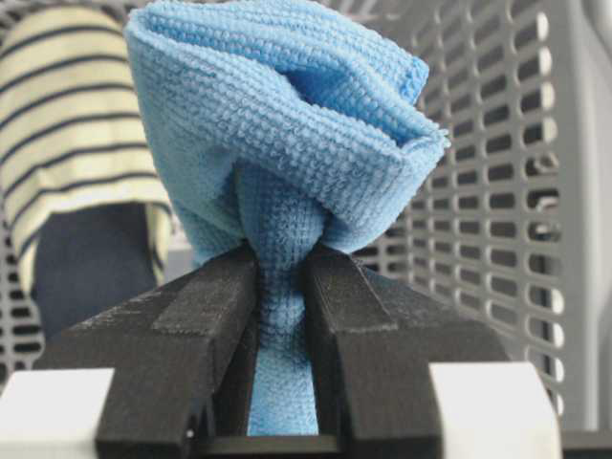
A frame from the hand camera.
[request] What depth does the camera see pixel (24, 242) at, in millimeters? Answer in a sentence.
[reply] The depth of pixel (24, 242) is 383 mm.
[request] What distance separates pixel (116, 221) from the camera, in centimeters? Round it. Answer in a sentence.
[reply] The z-distance from the camera to pixel (116, 221) is 41 cm.
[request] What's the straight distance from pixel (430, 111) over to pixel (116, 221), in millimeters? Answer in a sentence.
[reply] The estimated distance from pixel (116, 221) to pixel (430, 111) is 235 mm.
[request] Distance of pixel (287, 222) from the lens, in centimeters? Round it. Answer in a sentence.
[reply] In this image, the depth of pixel (287, 222) is roughly 13 cm.
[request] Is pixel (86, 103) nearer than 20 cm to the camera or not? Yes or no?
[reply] no
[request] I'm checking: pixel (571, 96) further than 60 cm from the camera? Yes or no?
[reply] no
